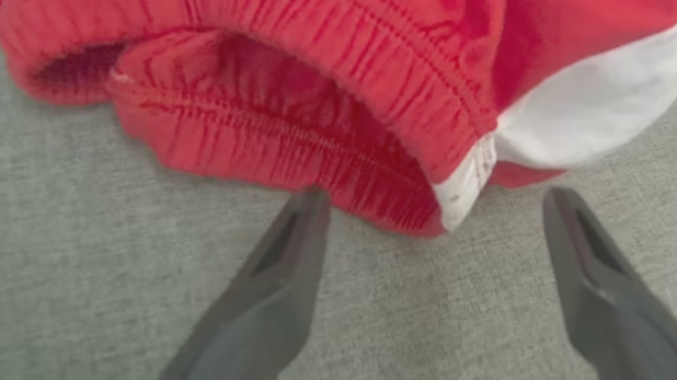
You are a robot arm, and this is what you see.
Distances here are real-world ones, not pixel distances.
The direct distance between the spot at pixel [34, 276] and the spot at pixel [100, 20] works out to 5.8 centimetres.
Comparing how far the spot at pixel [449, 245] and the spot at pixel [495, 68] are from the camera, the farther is the spot at pixel [449, 245].
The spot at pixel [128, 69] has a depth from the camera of 13.2 centimetres.
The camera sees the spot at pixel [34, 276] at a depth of 12.2 centimetres.
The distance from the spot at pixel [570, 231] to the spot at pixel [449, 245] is 6.5 centimetres.
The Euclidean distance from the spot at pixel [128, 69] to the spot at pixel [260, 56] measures 3.1 centimetres.
